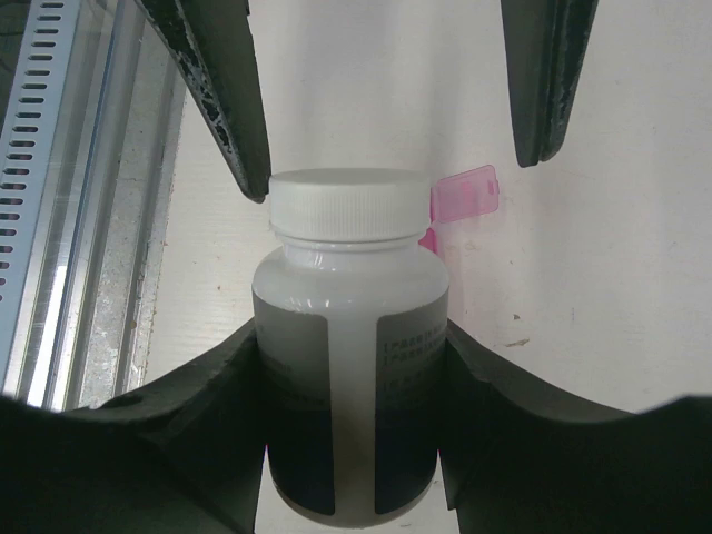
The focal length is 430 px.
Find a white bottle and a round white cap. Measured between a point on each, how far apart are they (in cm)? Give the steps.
White bottle: pixel (352, 297), depth: about 9.2 cm
Round white cap: pixel (319, 205), depth: about 9.0 cm
Difference in the image plane: about 2.0 cm
Depth difference = 9.2 - 9.0 = 0.2 cm
Total distance = sqrt(difference in the image plane^2 + depth difference^2) = sqrt(2.0^2 + 0.2^2) = 2.0 cm
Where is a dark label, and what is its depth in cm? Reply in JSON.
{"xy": [412, 336], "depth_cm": 9.8}
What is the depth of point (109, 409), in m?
0.07
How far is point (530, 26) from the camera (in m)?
0.10
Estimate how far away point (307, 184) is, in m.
0.09
